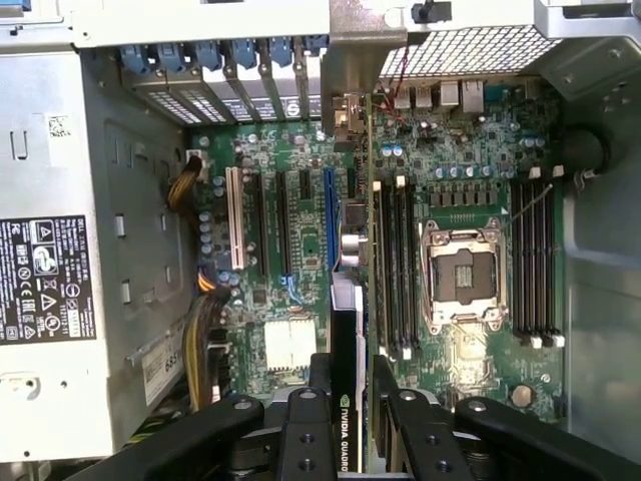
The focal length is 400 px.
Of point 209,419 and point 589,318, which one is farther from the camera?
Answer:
point 589,318
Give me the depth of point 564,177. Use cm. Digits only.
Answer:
34.5
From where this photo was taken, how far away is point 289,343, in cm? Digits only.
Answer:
34.8
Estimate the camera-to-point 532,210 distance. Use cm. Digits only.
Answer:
34.7
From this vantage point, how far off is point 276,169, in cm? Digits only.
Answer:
34.1
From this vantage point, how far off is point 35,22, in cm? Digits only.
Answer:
18.9
